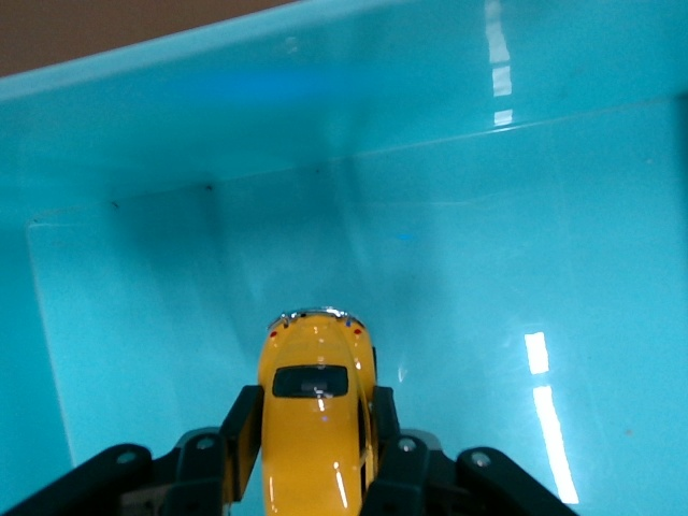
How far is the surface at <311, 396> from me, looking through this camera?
Seen from the camera, the surface at <311, 396> lies at a depth of 14.4 cm.
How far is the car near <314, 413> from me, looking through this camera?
Seen from the camera, the car near <314, 413> lies at a depth of 14.2 cm.
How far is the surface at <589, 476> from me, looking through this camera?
Seen from the camera, the surface at <589, 476> lies at a depth of 17.3 cm.
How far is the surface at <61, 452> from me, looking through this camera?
Seen from the camera, the surface at <61, 452> lies at a depth of 20.3 cm.
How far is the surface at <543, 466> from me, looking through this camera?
Seen from the camera, the surface at <543, 466> lies at a depth of 17.6 cm.
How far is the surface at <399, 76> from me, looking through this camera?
Seen from the camera, the surface at <399, 76> lies at a depth of 10.9 cm.
